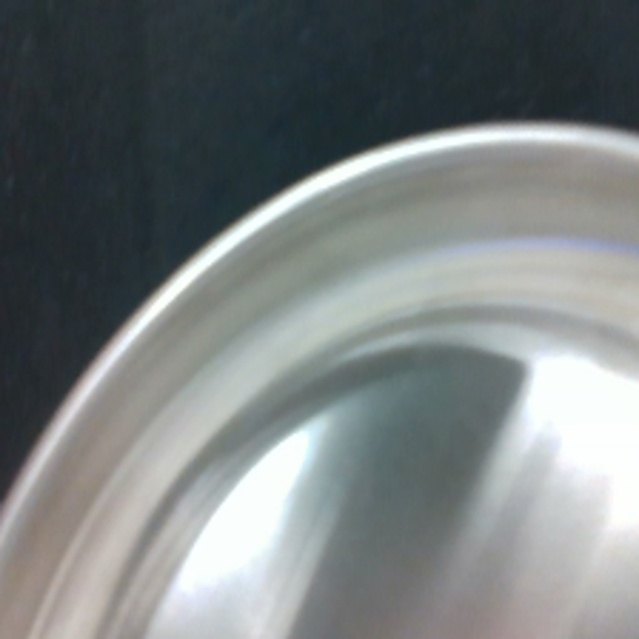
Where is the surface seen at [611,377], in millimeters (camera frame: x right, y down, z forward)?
(41, 6, 104)

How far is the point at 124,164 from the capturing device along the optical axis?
106 millimetres

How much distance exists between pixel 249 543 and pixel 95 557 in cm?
2.1

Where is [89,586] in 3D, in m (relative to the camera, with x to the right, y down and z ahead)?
(-0.032, 0.024, 0.096)

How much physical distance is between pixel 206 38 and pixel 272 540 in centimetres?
5.1

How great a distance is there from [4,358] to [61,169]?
21mm

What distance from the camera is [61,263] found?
10.6 centimetres

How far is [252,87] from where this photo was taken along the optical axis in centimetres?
10.6

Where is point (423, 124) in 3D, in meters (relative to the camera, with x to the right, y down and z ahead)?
(0.014, -0.020, 0.106)

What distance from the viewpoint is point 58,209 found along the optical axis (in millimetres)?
106

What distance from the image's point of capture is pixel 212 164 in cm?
10.6

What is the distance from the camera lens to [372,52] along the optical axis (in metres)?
0.106

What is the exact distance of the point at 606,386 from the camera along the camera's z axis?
0.338 ft

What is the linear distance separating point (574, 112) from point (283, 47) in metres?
0.044

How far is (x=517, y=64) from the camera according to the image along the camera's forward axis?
0.105 m

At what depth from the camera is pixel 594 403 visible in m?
0.102

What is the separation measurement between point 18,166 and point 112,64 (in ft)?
0.057

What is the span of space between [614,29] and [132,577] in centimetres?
8.7
